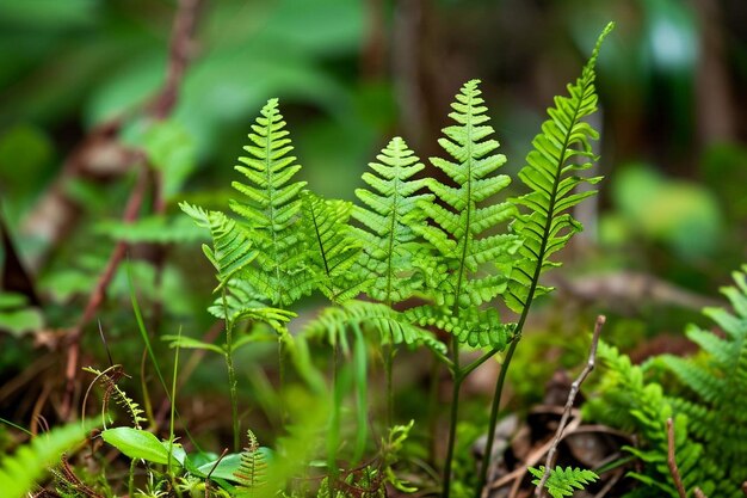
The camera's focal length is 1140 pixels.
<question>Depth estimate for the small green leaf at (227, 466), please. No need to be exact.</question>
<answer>~24 inches</answer>
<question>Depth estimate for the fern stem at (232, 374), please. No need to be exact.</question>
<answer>~24 inches</answer>
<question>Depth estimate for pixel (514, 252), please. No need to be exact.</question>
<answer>~23 inches</answer>
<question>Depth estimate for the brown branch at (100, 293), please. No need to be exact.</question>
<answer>~34 inches</answer>
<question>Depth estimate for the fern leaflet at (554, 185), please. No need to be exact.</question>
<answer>~23 inches</answer>
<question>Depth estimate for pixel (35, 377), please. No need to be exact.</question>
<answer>~33 inches</answer>
